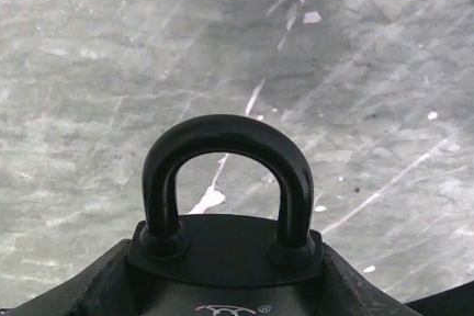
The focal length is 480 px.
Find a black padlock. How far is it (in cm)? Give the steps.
Location: (224, 268)
Edge pixels: (133, 239), (322, 251)
Size in the image = sqrt((322 - 133)**2 + (251 - 239)**2) = 189 px
Real size ~ 5.2 cm
Depth = focal length * real size / size in the image = 480 * 5.2 / 189 = 13.2 cm
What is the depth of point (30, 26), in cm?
19.8
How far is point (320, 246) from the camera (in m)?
0.133
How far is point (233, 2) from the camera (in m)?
0.212
